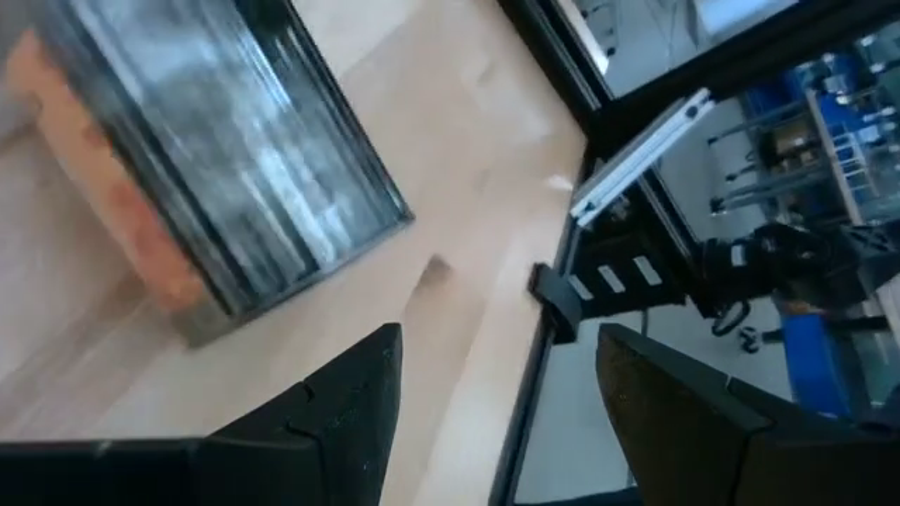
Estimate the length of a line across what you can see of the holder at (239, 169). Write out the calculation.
True span ~ 6.7 cm
Edge pixels: (86, 197), (323, 60)
Apparent span = sqrt((323 - 86)**2 + (197 - 60)**2) = 274 px
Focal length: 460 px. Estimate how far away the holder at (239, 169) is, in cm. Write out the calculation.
Depth = focal length * true span / apparent span = 460 * 6.7 / 274 = 11.2 cm
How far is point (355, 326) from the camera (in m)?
0.20
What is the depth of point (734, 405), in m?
0.06
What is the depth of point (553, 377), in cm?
29.4
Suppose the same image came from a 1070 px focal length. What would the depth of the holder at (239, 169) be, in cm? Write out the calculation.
Depth = focal length * true span / apparent span = 1070 * 6.7 / 274 = 26.2 cm
